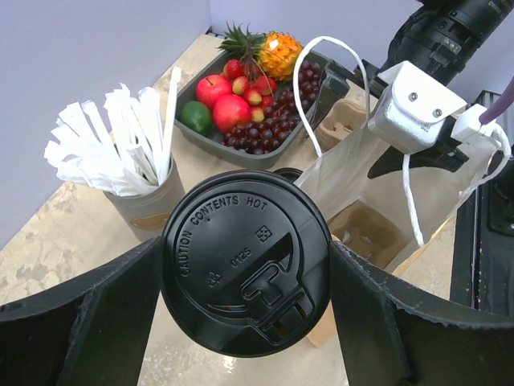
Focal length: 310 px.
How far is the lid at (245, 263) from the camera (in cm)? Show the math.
Actual size ≈ 8.4 cm
Opposite edges: (244, 356), (247, 170)
Size in the image = √((247 − 244)² + (356 − 170)²) = 186 px
Distance from the camera = focal length × actual size / size in the image = 310 × 8.4 / 186 = 14.0 cm
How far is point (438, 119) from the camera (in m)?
0.202
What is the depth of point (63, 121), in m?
0.373
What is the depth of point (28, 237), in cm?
52.7
